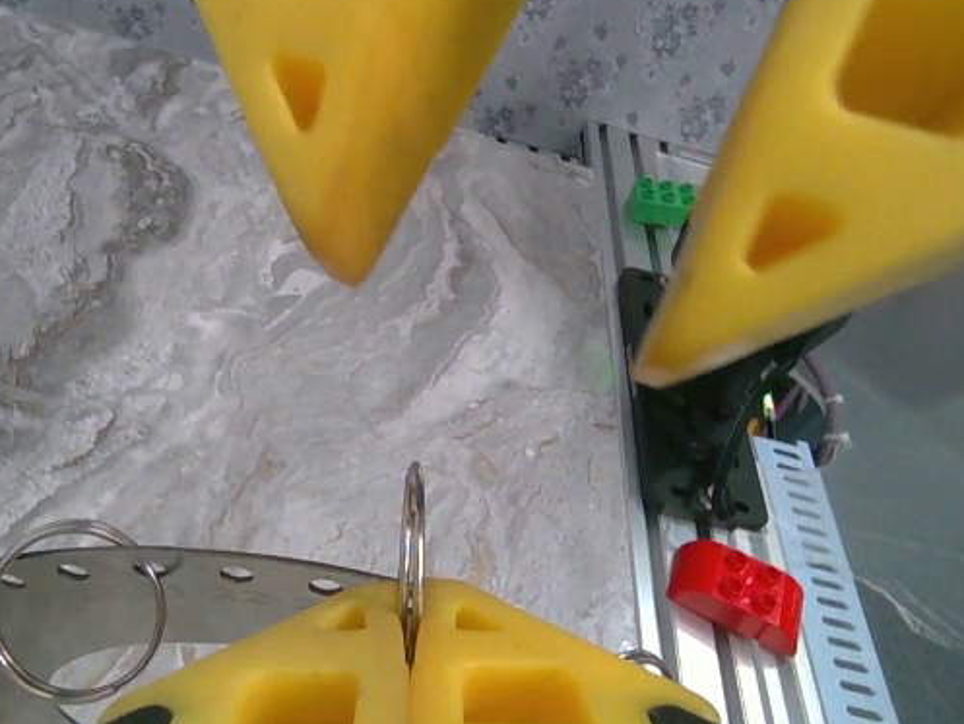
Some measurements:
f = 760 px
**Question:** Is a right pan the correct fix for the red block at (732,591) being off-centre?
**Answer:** yes

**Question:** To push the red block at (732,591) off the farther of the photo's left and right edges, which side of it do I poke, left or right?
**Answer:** right

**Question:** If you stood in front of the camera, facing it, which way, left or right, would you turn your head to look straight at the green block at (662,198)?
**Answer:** left

